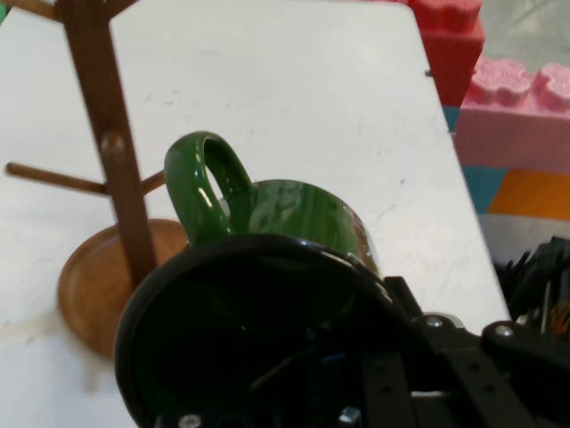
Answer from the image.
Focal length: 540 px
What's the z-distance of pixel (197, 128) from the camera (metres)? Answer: Approximately 0.639 metres.
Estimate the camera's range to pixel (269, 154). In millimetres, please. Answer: I'd estimate 615 millimetres.
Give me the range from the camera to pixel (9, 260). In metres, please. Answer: Depth: 0.502 metres.
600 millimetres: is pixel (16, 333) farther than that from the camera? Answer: No
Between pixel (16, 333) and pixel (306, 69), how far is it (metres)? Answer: approx 0.478 metres
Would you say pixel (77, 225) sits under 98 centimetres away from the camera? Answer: Yes
